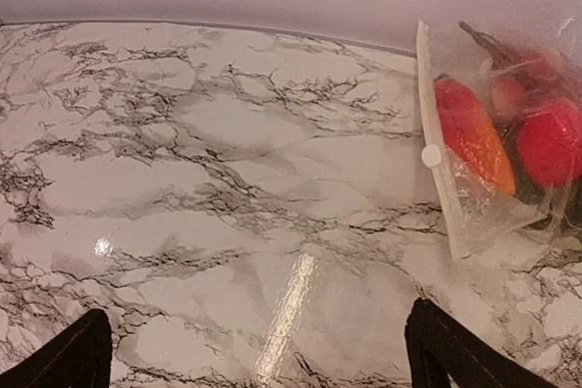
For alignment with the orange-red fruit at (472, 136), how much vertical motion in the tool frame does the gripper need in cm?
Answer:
up 0.4 cm
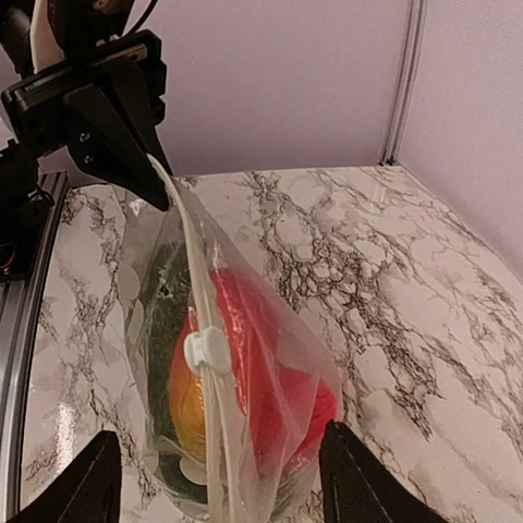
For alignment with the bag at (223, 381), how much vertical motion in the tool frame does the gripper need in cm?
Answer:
up 0.3 cm
